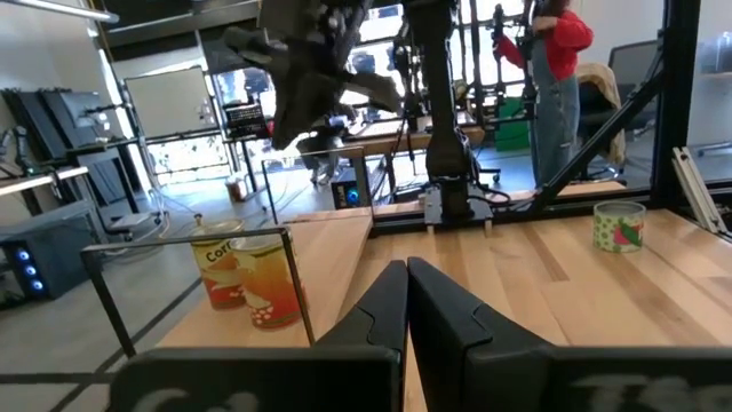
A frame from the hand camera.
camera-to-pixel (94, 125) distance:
348 cm
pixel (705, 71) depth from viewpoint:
329 cm
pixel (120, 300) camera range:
238 cm
